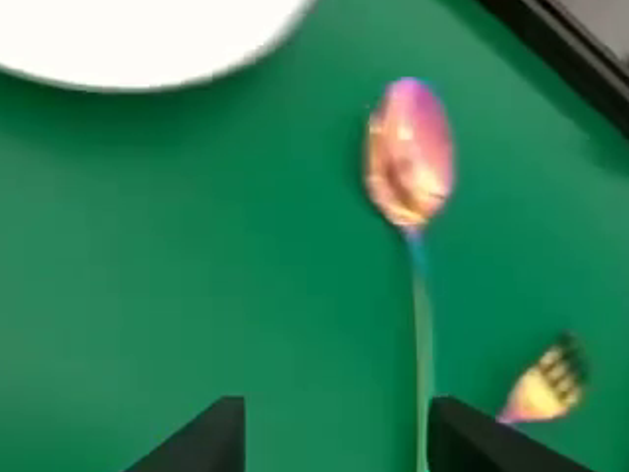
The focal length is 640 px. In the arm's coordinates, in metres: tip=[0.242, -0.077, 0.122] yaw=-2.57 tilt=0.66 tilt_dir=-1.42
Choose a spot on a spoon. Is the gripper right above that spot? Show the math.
Spoon: at (407, 170)
Where the gripper would land: (196, 439)
Gap right in the image ≈ 0.087 m
Gap up in the image ≈ 0.115 m
Image right, in the arm's axes = (cos(yaw), sin(yaw)) = (cos(-2.57), sin(-2.57)) = (-0.841, -0.541)
Image up, in the arm's axes = (-sin(yaw), cos(yaw)) = (0.541, -0.841)
Move = gap right × image right + gap up × image up = 0.087 × (-0.841, -0.541) + 0.115 × (0.541, -0.841) = (-0.011, -0.144) m
Target = tip + move = (0.242, -0.077) + (-0.011, -0.144) = (0.231, -0.221) m
Distance to move = √((-0.011)² + (-0.144)²) = 0.144 m
Lined up (within 0.02 m)? 0.144 ≥ 0.02, so no
